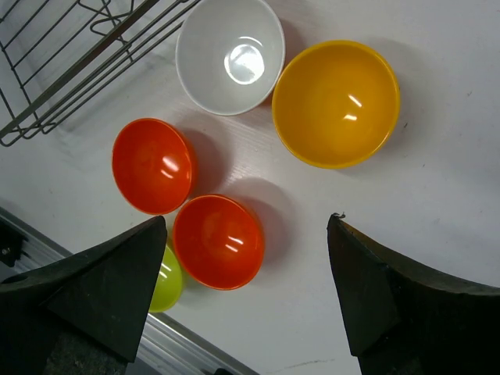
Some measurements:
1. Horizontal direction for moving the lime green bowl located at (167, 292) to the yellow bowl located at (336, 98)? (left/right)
right
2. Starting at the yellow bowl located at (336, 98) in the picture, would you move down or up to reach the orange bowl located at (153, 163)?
down
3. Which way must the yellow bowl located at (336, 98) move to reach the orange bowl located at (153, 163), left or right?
left
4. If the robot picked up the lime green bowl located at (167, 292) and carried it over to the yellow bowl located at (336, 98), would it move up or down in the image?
up
